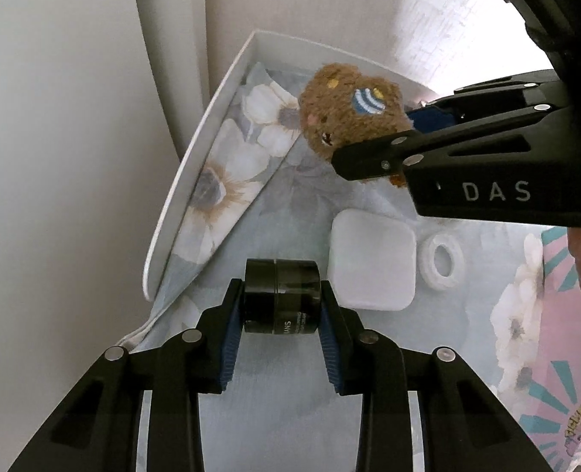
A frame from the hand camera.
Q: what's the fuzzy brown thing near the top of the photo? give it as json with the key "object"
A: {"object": "plush toy"}
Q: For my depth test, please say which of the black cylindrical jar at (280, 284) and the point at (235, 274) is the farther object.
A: the point at (235, 274)
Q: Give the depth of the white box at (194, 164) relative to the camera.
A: 16.2 centimeters
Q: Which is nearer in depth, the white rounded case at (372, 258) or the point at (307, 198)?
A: the white rounded case at (372, 258)
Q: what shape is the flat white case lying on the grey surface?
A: it's a square with rounded corners.
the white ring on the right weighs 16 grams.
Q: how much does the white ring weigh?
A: the white ring weighs 16 grams.
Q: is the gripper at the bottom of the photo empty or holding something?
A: holding something
